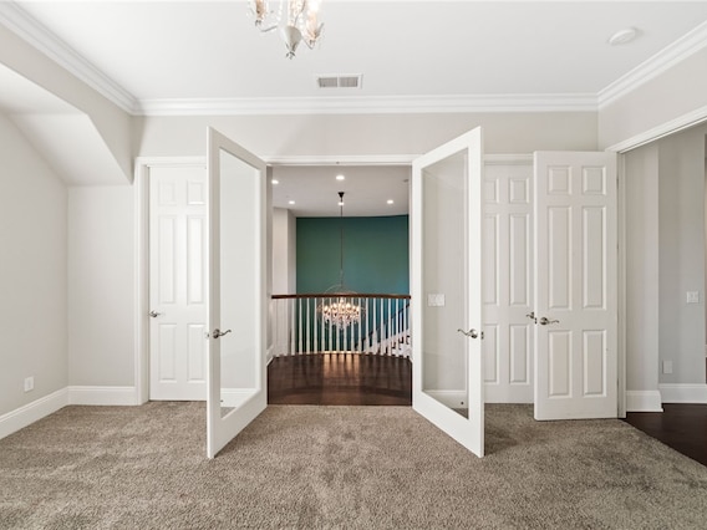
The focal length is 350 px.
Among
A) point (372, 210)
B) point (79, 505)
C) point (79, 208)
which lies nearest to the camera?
point (79, 505)

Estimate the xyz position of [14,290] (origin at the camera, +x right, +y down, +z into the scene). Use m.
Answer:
(-2.79, 0.21, 2.70)

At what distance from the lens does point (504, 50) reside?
2.60 meters

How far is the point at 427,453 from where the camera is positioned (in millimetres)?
2522

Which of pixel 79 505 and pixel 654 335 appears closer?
pixel 79 505

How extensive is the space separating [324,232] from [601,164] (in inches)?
281

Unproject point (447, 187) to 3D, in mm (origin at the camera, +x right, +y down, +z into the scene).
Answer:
(816, -682, 3070)

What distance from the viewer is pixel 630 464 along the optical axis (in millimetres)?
2468

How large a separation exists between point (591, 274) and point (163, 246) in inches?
160

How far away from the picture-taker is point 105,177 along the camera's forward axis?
3201 millimetres

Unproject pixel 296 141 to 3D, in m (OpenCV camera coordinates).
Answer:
(-0.56, -1.22, 3.38)

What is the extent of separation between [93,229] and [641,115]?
16.5 feet

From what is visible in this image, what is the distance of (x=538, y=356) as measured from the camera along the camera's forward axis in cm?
313

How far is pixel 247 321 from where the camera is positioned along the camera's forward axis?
309cm

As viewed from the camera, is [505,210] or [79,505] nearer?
[79,505]

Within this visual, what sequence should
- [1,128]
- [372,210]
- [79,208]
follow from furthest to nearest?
[372,210]
[79,208]
[1,128]

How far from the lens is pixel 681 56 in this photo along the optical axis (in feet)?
8.61

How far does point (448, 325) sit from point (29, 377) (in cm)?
368

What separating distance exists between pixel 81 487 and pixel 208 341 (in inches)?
43.8

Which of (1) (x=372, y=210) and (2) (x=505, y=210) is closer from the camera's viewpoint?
(2) (x=505, y=210)

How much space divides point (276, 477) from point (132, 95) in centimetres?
351

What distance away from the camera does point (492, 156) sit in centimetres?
338

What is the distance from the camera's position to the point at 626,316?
339cm
